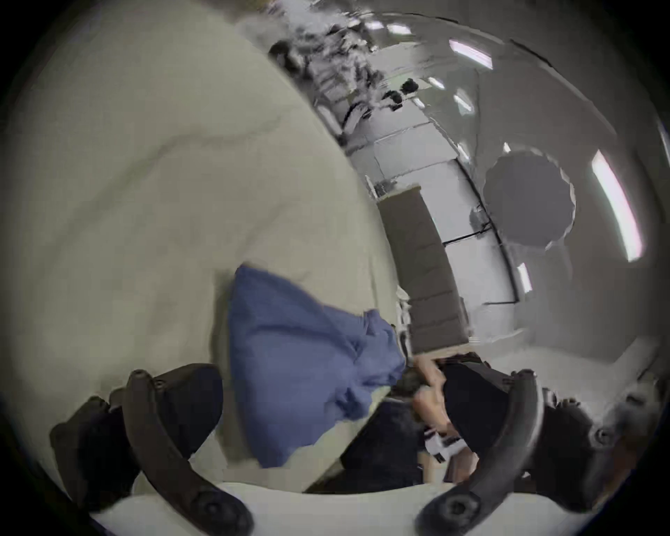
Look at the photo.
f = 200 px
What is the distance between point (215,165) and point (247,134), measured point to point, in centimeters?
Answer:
about 10.0 cm
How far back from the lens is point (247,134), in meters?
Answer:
about 0.213 m
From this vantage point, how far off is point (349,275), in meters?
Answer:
about 0.475 m
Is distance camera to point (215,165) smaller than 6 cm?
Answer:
no
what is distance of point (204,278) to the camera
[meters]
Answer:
about 0.128 m
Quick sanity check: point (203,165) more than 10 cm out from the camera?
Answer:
yes
